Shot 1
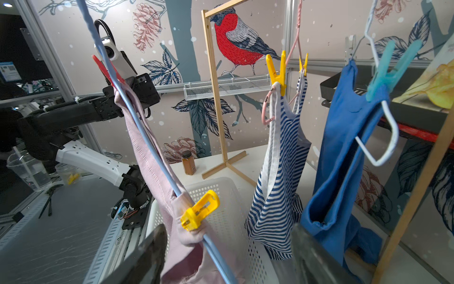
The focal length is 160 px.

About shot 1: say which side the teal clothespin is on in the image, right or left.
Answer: right
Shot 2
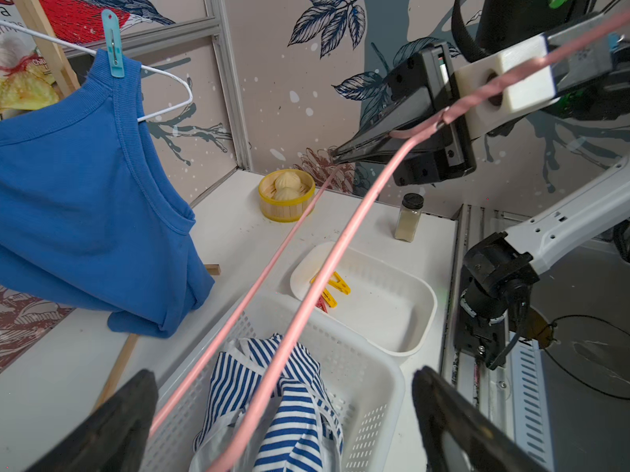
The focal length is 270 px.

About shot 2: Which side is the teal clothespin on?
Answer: left
